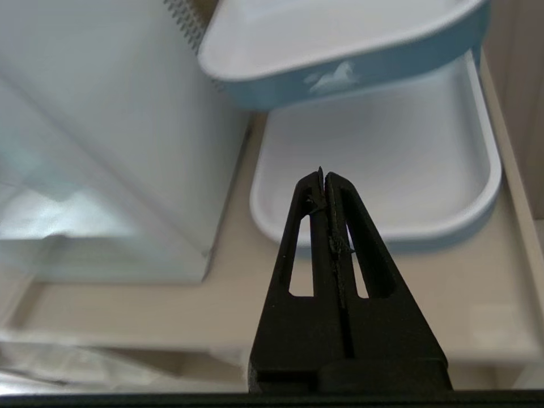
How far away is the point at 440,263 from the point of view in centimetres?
45.4

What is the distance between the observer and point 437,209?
0.488m

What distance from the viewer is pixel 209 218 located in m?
0.609

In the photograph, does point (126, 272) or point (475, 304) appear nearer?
point (475, 304)

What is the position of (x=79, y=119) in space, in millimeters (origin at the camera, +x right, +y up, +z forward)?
(-205, 90, 400)

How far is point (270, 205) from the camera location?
1.904 ft

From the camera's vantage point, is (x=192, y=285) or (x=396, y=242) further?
(x=192, y=285)

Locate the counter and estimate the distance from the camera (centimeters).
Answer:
(247, 306), 53.7 centimeters

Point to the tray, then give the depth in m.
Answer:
[473,204], 0.423 m

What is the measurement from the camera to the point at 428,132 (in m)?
0.572

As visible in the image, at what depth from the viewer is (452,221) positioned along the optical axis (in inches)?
16.54

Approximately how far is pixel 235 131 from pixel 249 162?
0.064 metres

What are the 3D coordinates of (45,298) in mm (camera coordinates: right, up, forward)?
(-435, -182, 724)

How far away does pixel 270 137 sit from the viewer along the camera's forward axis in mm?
656

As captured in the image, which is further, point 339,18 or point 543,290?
point 339,18

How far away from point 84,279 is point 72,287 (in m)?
0.030

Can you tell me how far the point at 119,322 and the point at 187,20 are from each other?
497 millimetres

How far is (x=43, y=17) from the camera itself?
0.369 metres
